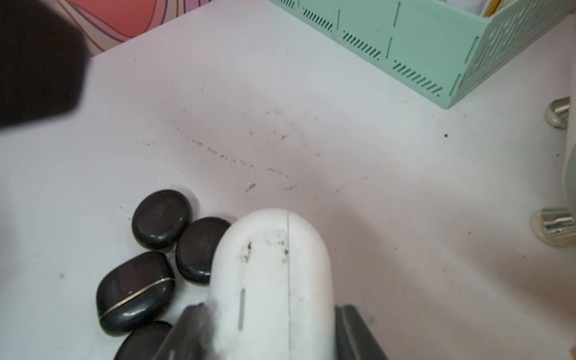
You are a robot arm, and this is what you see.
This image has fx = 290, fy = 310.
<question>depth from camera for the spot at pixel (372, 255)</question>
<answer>229 millimetres</answer>
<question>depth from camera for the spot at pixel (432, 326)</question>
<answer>203 millimetres</answer>
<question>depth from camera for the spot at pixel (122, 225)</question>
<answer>250 millimetres</answer>
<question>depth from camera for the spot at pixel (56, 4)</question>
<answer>372 millimetres</answer>
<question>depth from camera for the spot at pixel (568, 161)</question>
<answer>174 millimetres</answer>
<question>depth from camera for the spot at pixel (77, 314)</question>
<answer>214 millimetres</answer>
